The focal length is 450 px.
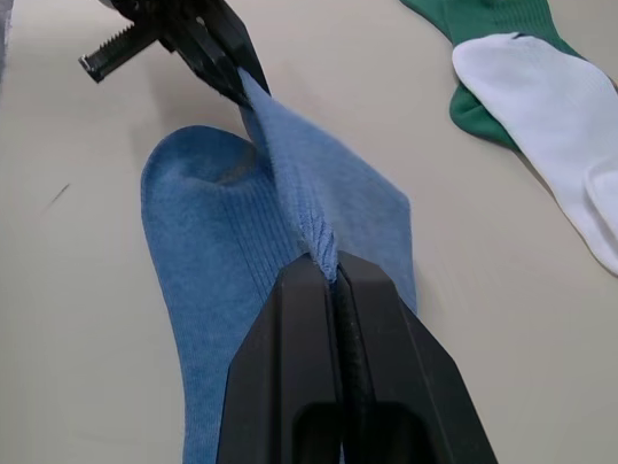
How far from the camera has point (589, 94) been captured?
279mm

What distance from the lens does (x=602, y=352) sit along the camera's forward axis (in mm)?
199

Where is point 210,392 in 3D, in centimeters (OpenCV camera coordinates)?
(-4.0, 6.4, 17.8)

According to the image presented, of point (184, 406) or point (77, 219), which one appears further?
point (77, 219)

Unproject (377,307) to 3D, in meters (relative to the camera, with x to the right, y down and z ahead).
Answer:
(0.011, 0.012, 0.072)

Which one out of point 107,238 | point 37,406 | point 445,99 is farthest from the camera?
point 445,99

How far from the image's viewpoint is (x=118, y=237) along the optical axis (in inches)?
8.79

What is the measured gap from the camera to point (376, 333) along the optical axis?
0.220 feet

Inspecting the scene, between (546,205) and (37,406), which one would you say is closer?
(37,406)

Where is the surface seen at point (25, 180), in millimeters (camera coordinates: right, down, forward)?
(-160, -29, 242)

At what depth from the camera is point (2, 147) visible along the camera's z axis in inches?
10.11

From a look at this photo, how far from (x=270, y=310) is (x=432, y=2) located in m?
0.375

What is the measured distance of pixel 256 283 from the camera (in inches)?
7.98

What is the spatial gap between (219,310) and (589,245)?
0.612ft

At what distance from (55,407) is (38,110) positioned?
0.636 feet

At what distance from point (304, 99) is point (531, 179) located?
0.483 ft

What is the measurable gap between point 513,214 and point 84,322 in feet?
0.729

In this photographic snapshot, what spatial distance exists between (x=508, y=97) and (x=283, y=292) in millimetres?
261

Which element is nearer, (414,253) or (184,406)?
(184,406)

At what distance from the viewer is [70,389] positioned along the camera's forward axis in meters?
0.181

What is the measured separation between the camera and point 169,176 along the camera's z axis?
0.764ft

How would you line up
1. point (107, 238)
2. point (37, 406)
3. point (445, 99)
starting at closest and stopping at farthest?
point (37, 406) < point (107, 238) < point (445, 99)

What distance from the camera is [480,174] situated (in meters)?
0.262
